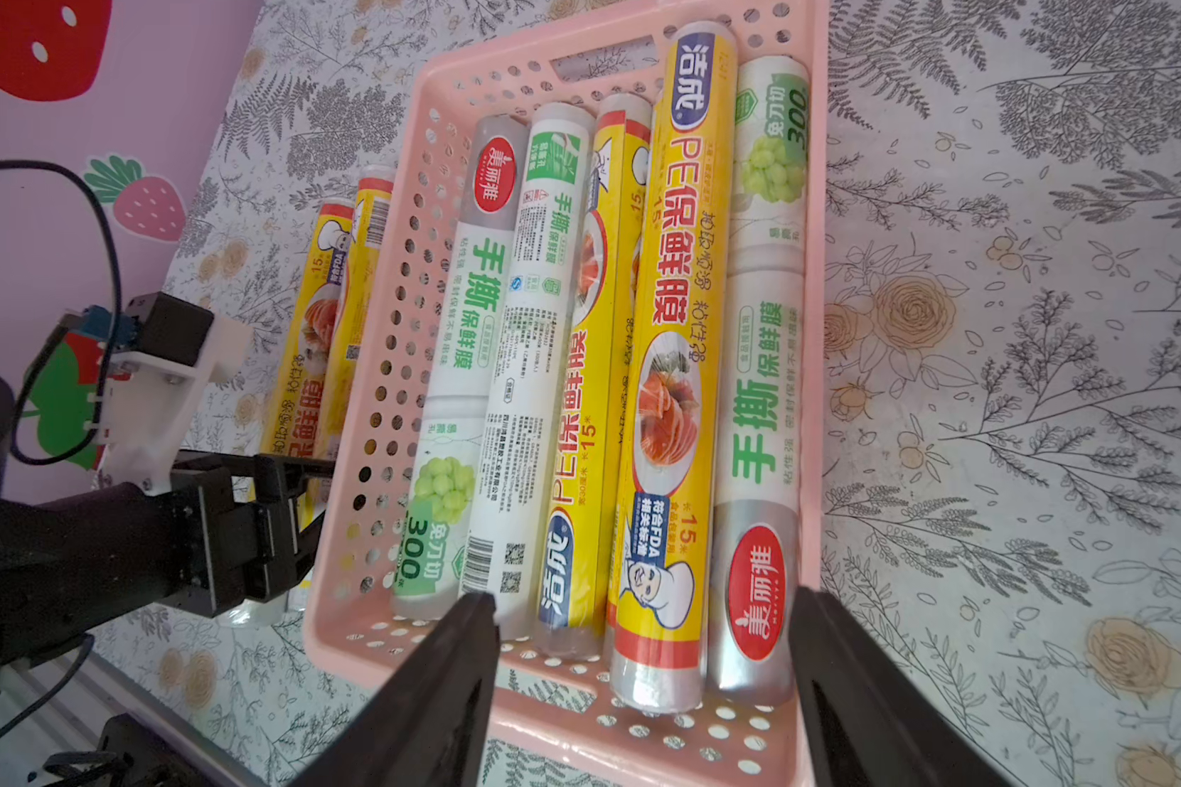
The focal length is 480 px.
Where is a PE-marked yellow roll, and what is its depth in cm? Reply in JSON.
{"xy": [664, 495], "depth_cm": 20.8}
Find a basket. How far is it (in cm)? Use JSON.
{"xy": [730, 743], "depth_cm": 18.6}
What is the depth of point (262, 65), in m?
0.56
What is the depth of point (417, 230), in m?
0.31
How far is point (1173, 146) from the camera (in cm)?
23.2
